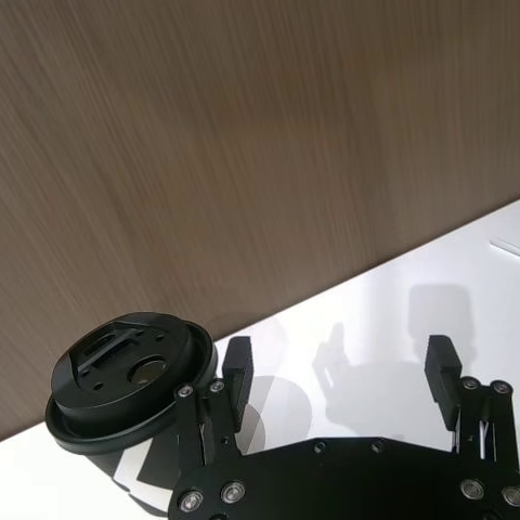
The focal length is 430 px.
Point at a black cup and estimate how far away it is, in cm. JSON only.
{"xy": [116, 379], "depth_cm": 20.8}
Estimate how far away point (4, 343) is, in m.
0.32
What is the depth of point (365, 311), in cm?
38.6
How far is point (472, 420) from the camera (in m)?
0.14
